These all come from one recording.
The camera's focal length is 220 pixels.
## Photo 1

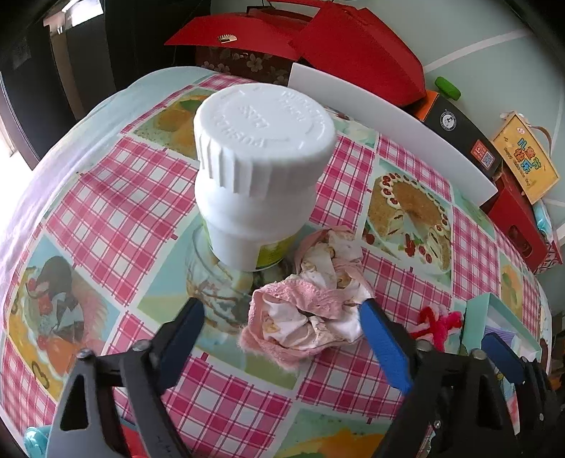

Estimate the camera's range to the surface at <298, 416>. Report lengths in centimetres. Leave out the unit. 9.9
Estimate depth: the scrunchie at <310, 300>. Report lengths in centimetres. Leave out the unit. 11.5
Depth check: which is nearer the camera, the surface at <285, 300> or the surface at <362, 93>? surface at <285, 300>
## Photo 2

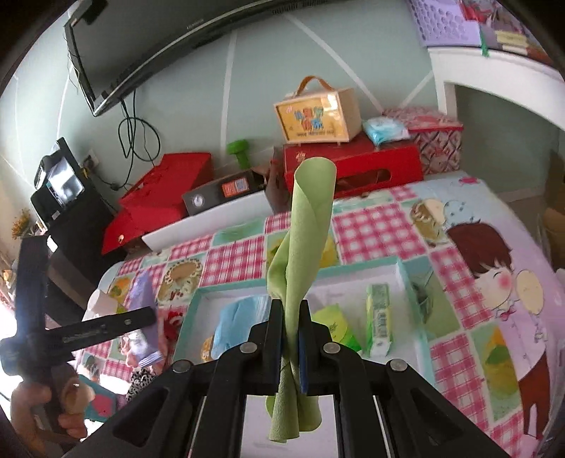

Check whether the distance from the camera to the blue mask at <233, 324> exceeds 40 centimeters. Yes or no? No.
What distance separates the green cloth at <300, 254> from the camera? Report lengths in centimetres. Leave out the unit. 9.7
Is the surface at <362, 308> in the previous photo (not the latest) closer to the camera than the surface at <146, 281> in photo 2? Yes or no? Yes.
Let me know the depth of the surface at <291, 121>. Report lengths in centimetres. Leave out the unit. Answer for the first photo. 6.7
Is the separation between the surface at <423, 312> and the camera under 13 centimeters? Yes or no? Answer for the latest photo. No.
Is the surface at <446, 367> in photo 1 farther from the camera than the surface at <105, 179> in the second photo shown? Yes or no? No.
